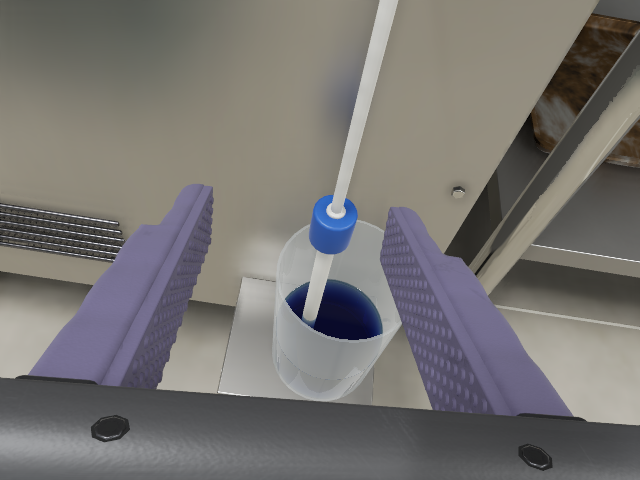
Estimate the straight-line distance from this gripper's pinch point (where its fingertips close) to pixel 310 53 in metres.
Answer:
0.136

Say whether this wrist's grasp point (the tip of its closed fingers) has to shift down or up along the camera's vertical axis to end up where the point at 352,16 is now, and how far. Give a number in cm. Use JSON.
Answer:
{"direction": "up", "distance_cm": 11.2}

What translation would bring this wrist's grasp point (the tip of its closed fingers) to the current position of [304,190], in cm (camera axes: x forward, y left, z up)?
(19.5, 0.4, 3.2)

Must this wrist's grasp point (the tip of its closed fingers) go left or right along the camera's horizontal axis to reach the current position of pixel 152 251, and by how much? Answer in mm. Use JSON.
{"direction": "left", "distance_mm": 37}

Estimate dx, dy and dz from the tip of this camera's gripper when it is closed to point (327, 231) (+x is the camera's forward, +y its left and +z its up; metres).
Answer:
(0.108, -0.013, -0.001)

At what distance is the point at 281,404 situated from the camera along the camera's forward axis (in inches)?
3.03

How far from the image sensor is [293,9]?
27.8 cm

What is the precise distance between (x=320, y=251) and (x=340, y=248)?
0.52 inches

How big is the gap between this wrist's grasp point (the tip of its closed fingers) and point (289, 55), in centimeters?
13.8

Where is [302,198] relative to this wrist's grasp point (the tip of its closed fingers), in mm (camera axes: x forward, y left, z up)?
(203, 6, 26)

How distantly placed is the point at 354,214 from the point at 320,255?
0.158 ft

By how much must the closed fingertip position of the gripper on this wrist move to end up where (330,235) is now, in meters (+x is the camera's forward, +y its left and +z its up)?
(0.111, -0.015, -0.004)

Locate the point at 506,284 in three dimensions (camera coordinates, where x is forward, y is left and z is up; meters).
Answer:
(0.835, -0.299, -0.071)

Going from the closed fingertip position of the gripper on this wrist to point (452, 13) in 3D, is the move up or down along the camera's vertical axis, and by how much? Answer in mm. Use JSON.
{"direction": "up", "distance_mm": 111}

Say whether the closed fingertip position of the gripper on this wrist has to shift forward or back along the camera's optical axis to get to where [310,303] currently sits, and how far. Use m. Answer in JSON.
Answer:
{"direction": "forward", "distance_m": 0.208}

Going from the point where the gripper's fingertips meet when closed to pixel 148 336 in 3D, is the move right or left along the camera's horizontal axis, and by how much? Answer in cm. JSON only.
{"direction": "left", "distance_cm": 2.8}

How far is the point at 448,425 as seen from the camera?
0.254 ft

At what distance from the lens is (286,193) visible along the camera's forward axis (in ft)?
1.340

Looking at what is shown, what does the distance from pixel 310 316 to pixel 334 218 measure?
0.464 feet

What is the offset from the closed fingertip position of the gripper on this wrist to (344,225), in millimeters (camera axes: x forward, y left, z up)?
(108, -23, 2)
